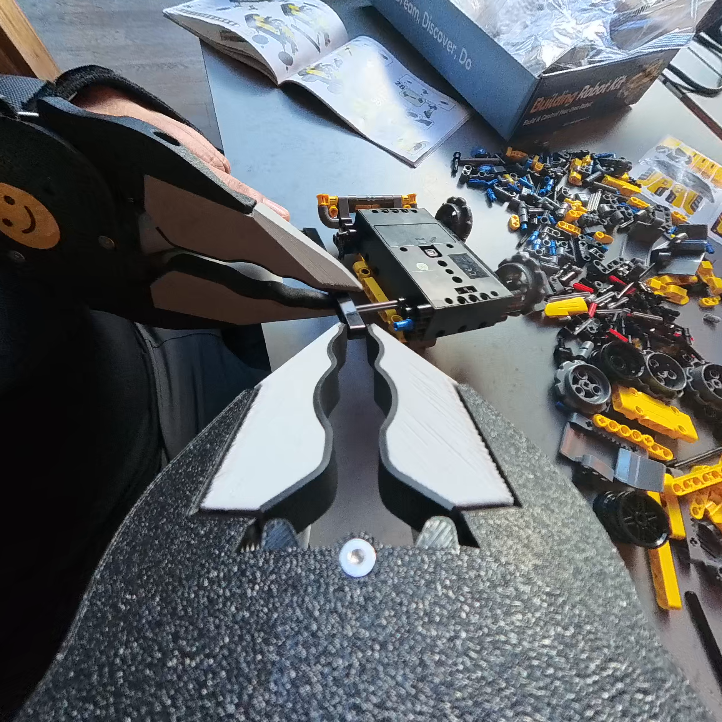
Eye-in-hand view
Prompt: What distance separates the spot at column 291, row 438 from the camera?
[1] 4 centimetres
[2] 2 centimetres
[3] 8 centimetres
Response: 3

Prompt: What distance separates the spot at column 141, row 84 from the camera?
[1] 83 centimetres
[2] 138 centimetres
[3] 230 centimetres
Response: 2

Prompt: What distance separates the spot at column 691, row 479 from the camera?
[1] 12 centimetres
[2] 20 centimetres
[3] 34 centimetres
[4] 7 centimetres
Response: 2

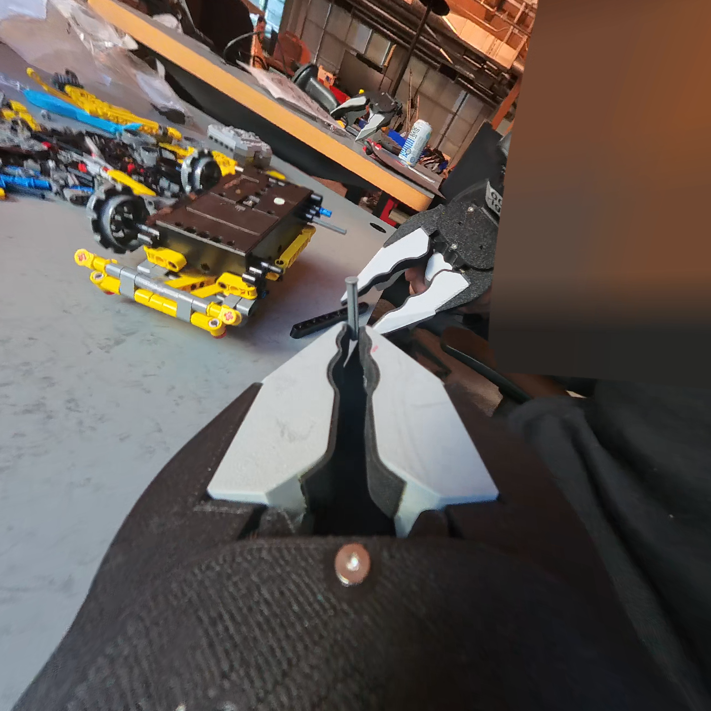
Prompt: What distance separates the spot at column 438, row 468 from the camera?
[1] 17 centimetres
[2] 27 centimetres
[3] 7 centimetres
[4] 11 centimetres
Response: 3

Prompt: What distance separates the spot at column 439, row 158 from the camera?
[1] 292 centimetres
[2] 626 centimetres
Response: 1

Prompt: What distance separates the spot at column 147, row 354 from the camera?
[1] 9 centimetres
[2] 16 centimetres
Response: 2

